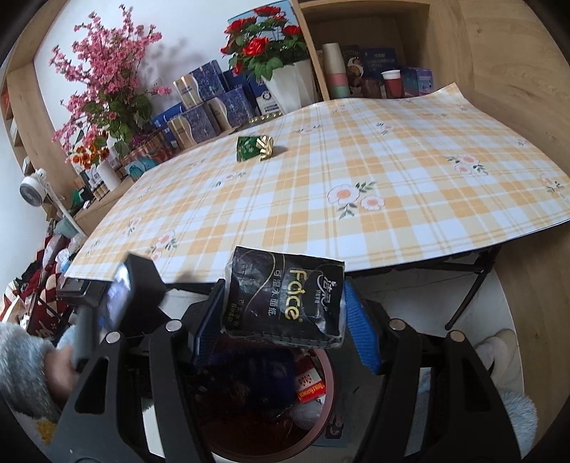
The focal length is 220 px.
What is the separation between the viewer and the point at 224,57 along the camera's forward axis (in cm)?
76.5

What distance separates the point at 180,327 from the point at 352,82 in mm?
893

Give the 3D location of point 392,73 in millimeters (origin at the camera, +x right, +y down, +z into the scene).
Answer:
(338, -490, 503)

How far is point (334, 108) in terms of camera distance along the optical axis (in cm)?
56.1

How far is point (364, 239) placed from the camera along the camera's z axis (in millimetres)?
195

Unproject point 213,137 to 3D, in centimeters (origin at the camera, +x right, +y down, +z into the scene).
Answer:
(-31.6, -39.6, 86.4)

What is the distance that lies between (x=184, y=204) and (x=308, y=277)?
1.088 feet

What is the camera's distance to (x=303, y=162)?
1.136ft

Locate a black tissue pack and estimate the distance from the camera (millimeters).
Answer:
[285, 295], 108 millimeters

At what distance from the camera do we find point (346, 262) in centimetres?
18.3

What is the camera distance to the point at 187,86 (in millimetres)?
722

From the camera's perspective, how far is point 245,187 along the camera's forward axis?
1.108 feet

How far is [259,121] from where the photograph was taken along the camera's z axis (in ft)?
2.650

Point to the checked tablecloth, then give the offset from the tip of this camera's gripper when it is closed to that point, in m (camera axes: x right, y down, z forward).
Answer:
(356, 171), offset (0.095, -0.114, 0.152)

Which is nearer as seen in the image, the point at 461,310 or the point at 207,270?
the point at 207,270

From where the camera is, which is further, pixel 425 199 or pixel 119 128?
pixel 119 128

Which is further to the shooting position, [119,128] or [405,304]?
[119,128]

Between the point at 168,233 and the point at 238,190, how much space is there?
13.3 centimetres

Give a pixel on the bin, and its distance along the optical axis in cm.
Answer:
(267, 409), 30.1 cm
